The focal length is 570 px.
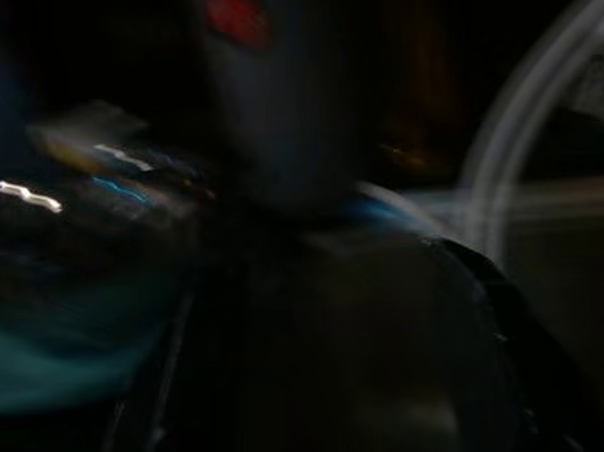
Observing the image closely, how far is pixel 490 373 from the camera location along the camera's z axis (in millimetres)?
79

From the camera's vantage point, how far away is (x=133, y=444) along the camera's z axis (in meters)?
0.067

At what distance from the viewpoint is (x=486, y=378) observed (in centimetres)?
7.9

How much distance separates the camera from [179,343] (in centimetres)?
7.9

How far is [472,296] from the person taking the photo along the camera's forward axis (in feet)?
0.290

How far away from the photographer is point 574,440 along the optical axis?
6.9cm

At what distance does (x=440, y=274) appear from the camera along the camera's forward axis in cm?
9.8

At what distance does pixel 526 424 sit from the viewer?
0.227 feet

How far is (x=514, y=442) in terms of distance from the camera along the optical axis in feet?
0.233

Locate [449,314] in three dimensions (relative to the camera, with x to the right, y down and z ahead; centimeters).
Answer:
(2.3, 1.4, 9.0)
